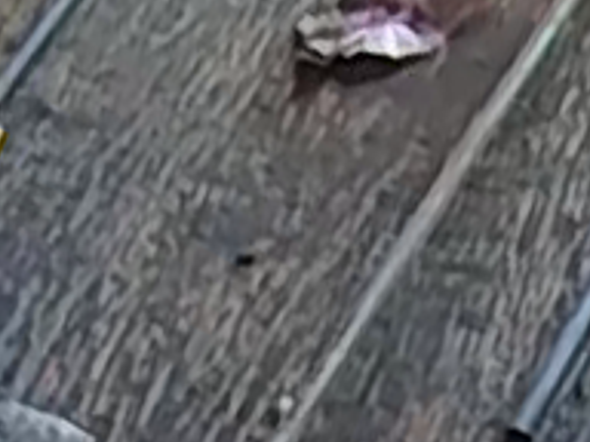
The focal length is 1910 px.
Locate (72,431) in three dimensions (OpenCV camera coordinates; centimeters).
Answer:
(-10.5, 9.9, 90.1)

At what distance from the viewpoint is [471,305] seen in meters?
0.938

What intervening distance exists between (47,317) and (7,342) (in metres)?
0.024

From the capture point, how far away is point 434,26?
3.515ft

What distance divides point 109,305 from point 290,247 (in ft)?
0.320

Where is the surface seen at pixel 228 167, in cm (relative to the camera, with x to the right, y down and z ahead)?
(-3.5, -2.9, 101.6)

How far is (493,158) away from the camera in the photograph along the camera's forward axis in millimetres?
999

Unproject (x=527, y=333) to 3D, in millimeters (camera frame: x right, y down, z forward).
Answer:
(112, 54, 926)

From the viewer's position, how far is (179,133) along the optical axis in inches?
40.69

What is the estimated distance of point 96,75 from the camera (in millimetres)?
1072

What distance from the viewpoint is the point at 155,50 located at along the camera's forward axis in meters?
1.091

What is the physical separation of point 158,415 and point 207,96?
0.728ft

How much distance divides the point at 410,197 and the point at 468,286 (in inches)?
2.86

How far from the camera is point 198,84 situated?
1.064 metres

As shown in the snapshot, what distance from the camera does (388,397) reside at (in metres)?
0.904

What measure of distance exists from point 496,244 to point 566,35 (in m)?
0.161

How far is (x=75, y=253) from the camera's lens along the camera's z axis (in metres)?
0.977

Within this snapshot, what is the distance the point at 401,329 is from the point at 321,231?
3.07 inches
